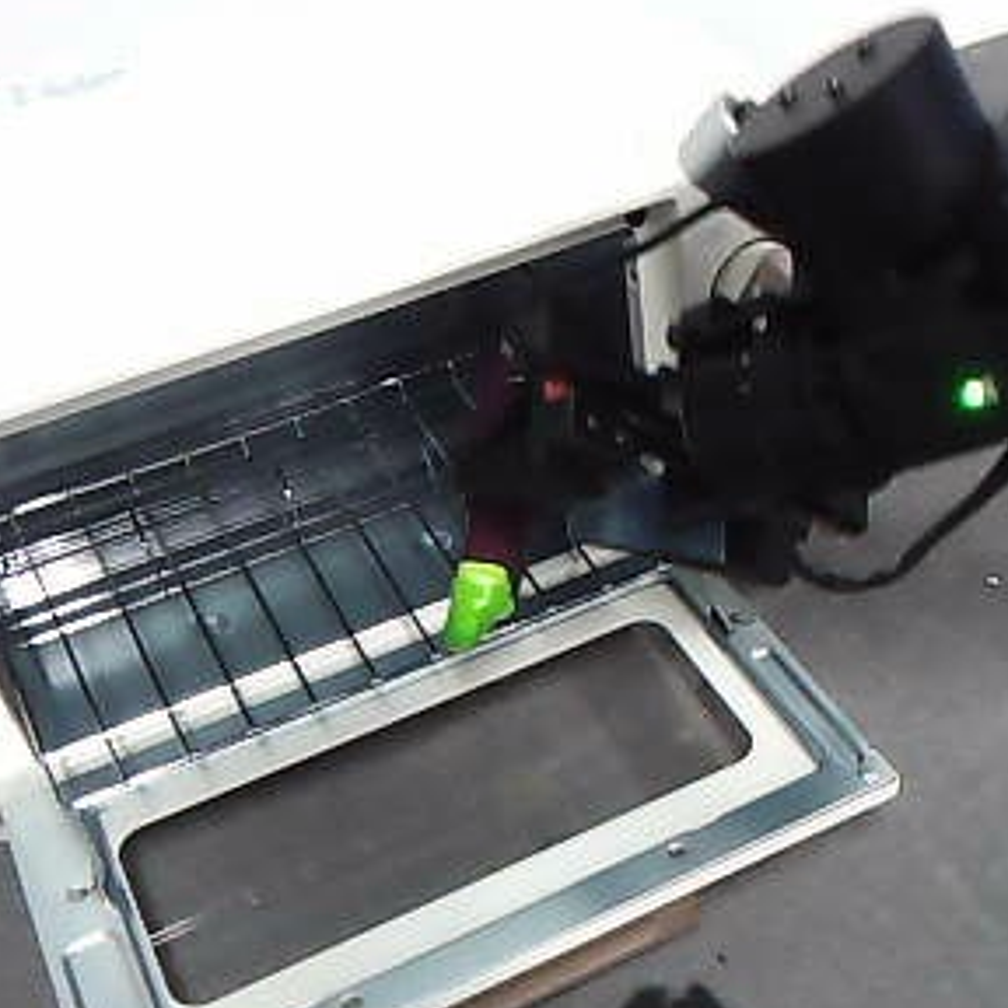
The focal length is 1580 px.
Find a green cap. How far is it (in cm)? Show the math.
Location: (484, 586)
Endpoints: (473, 646), (489, 560)
Apparent span = sqrt((489 - 473)^2 + (646 - 560)^2) = 87 px
True span: about 3.2 cm
Depth = focal length * true span / apparent span = 1580 * 3.2 / 87 = 58.1 cm
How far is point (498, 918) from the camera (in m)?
0.534
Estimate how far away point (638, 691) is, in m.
0.662
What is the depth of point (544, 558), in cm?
64.4
